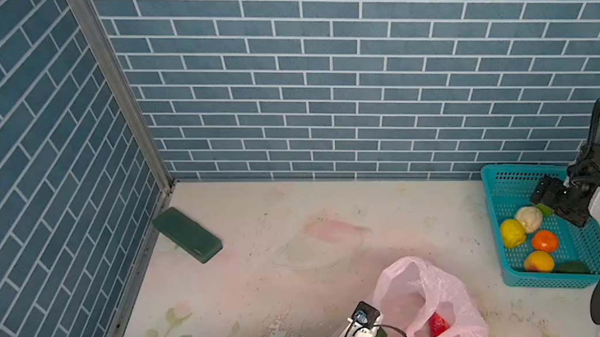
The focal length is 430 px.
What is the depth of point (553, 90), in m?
1.05
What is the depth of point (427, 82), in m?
1.03
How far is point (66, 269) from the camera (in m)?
0.85
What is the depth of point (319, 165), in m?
1.25
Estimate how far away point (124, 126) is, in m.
1.08
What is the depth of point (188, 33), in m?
0.94
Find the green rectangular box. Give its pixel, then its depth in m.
(184, 233), 1.110 m
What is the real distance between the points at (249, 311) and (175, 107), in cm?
55.3
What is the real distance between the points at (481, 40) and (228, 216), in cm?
76.0
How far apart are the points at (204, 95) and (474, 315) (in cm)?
81.4
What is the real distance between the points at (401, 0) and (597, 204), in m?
0.56
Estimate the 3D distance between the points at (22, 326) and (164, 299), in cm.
29.9
